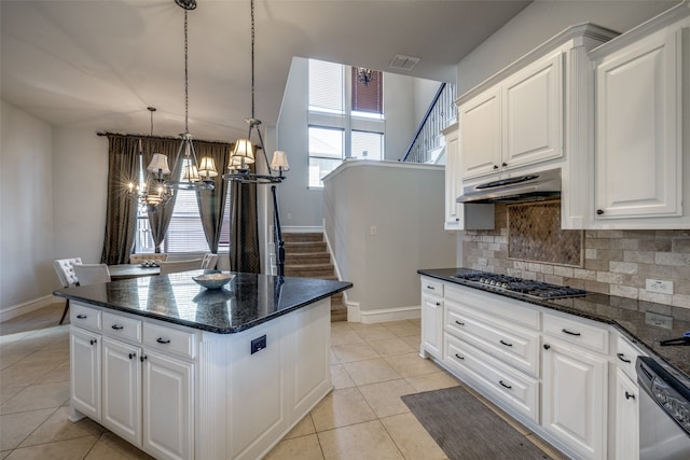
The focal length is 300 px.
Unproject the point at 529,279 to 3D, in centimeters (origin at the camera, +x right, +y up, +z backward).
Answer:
(155, -42, -254)

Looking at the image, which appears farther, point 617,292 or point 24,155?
point 24,155

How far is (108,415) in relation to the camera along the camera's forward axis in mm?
1873

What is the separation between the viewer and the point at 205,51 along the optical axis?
10.1 feet

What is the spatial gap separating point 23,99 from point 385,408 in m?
6.07

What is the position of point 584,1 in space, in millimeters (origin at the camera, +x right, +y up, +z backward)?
(1676, 1597, -2117)

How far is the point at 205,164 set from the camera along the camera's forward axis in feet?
10.2

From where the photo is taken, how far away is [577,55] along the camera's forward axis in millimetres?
1813

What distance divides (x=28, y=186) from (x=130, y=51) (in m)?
3.48

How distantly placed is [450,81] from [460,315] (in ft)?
9.46

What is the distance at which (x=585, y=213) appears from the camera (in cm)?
181

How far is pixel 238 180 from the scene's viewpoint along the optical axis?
2.48 meters

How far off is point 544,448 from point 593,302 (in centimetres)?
93

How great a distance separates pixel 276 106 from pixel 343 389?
3.84 metres

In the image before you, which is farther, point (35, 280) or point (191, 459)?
point (35, 280)

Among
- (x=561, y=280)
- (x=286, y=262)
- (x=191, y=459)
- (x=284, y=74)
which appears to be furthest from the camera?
(x=286, y=262)

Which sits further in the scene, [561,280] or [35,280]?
[35,280]

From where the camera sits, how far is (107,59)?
3205 mm

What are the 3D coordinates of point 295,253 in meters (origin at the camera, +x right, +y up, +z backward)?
(-0.87, -0.42, -5.36)

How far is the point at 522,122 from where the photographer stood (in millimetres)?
2160

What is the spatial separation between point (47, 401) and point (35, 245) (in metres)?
3.82

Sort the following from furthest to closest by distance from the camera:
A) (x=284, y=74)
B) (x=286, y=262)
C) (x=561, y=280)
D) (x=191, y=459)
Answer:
(x=286, y=262)
(x=284, y=74)
(x=561, y=280)
(x=191, y=459)

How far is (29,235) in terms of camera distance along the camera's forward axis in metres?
4.78
